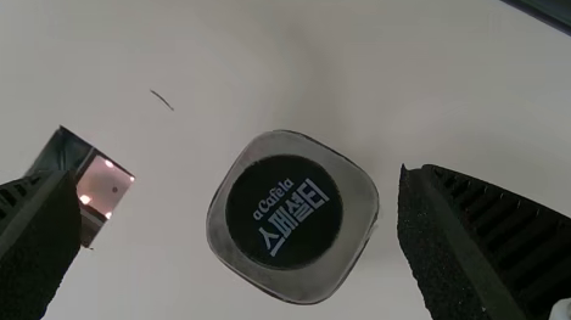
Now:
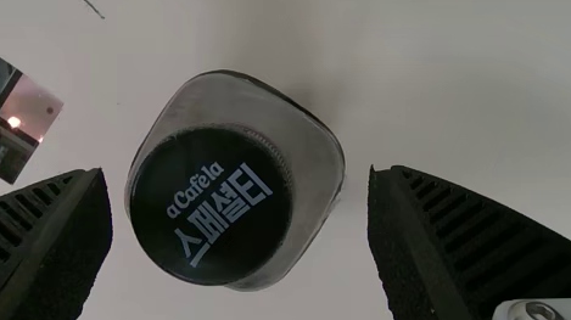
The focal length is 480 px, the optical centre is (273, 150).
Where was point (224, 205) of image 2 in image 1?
[295, 208]
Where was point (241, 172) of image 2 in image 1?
[306, 184]
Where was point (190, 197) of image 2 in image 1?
[270, 204]
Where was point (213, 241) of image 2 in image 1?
[287, 236]
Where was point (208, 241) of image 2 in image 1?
[284, 236]
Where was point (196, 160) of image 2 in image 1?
[274, 176]
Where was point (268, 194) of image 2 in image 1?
[326, 200]
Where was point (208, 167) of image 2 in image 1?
[283, 182]
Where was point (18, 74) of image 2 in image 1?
[94, 155]
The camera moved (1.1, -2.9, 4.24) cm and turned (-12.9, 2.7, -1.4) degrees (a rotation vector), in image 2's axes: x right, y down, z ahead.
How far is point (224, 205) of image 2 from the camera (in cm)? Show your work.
Match in image 1: (295, 208)
Lens distortion: small
Corrected for the turn = (295, 208) rotated by (12.9, -2.7, 1.4) degrees = (272, 100)
Shift in y = 100 - 205 = -105 px
Pixels from centre = 100 - 150 = -50 px
Depth = (focal length * move down - pixels from centre * move ahead) / shift = (480 * (-2.9) - (-50) * 4.24) / (-105) = (-1392 - (-212)) / (-105) = -1180 / (-105) = 11.2 cm
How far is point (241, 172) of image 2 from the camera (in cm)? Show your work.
Match in image 1: (306, 184)
Lens distortion: small
Corrected for the turn = (306, 184) rotated by (12.9, -2.7, 1.4) degrees = (284, 76)
Shift in y = 76 - 172 = -96 px
Pixels from centre = 76 - 150 = -74 px
Depth = (focal length * move down - pixels from centre * move ahead) / shift = (480 * (-2.9) - (-74) * 4.24) / (-96) = (-1392 - (-313.76)) / (-96) = -1078.24 / (-96) = 11.2 cm
